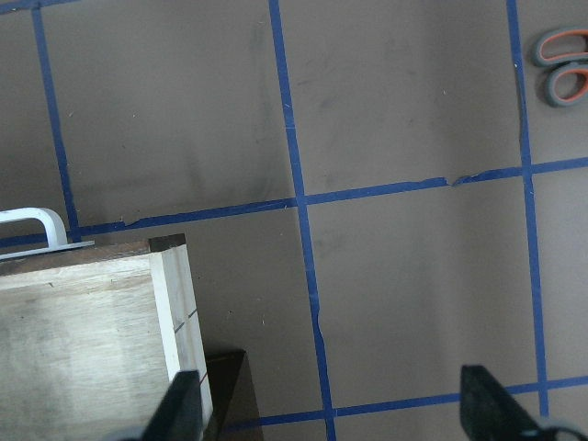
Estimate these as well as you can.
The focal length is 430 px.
estimated depth of the spot at pixel (186, 25) ... 0.43 m
depth reading for the spot at pixel (306, 250) ... 0.46 m
measured depth of the spot at pixel (216, 89) ... 0.44 m
the spot at pixel (306, 250) ↔ the spot at pixel (186, 25) distance ... 0.26 m
distance from camera to the spot at pixel (96, 23) ... 0.43 m
measured depth of the spot at pixel (50, 280) ... 0.29 m
camera range to the spot at pixel (10, 79) ... 0.44 m
